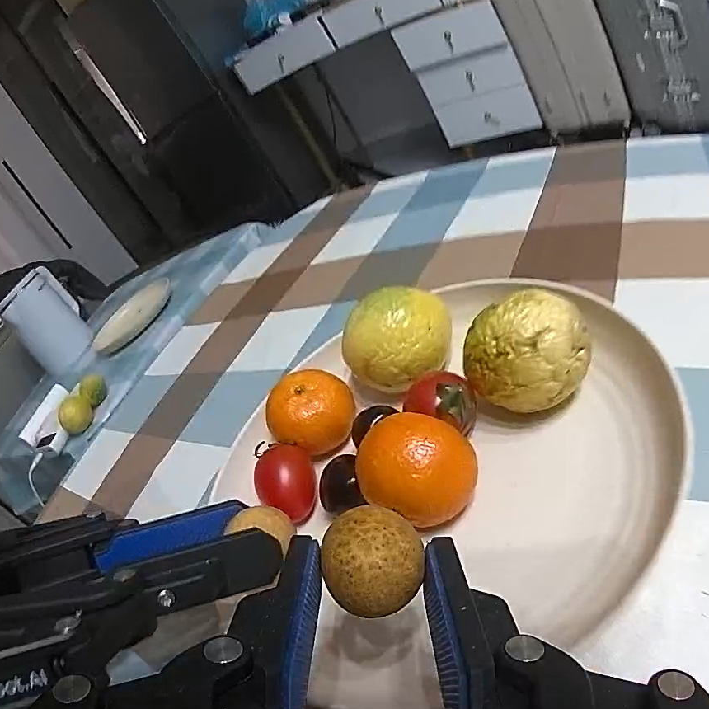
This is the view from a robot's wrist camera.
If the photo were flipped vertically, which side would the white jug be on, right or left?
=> left
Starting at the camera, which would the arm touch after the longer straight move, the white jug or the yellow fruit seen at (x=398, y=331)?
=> the white jug
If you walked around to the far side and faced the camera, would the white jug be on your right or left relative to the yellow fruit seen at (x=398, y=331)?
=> right
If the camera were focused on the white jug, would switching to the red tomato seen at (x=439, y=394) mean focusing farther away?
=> no
